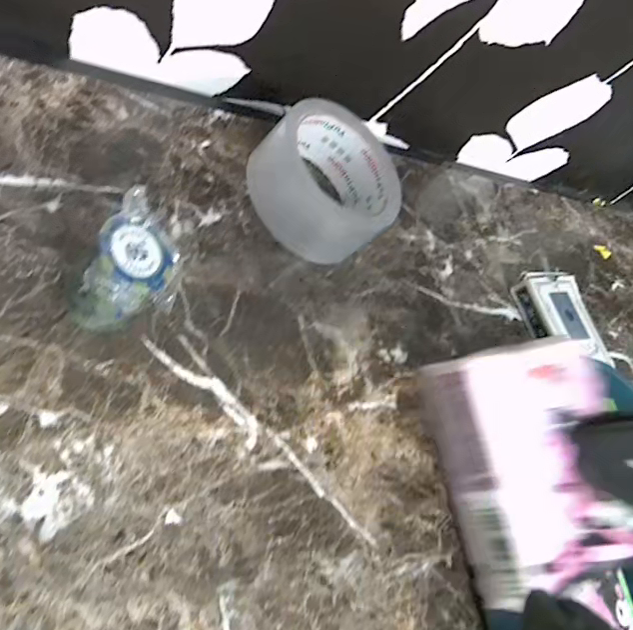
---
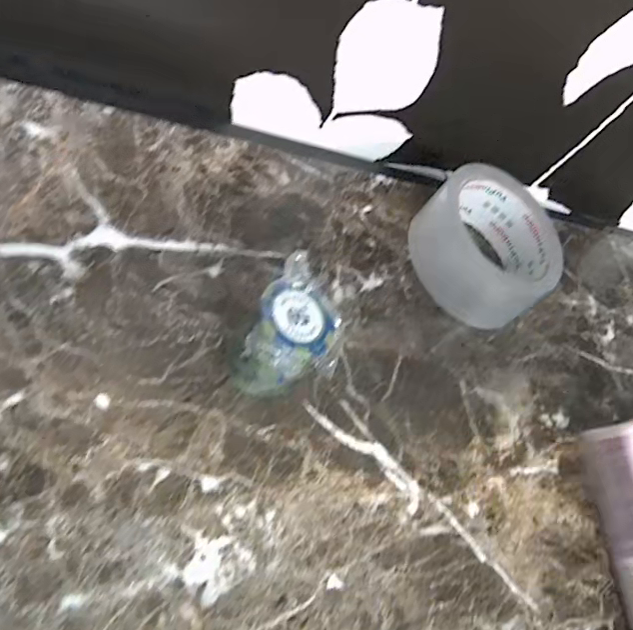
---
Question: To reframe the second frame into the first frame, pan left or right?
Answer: right

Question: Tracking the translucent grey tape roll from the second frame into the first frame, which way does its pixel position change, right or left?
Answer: left

